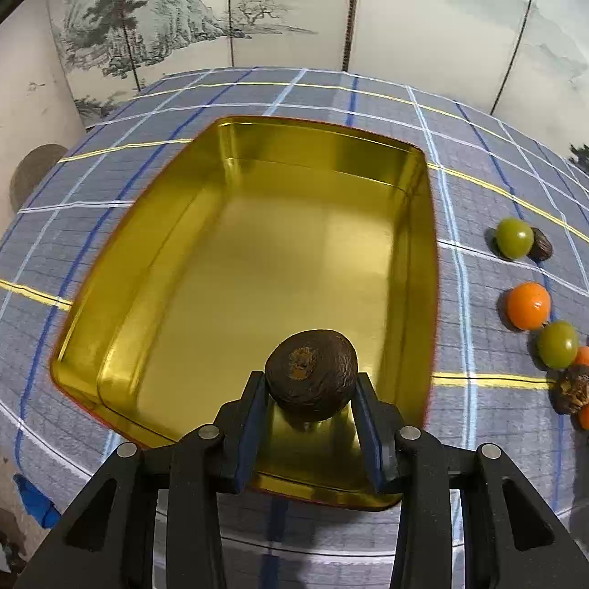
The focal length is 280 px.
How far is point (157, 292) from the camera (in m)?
0.16
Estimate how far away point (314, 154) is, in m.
0.21
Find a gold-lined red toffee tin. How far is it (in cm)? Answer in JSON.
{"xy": [198, 254], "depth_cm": 18.1}
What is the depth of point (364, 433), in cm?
8.6
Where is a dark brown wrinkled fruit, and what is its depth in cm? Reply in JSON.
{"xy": [311, 378], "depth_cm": 10.3}
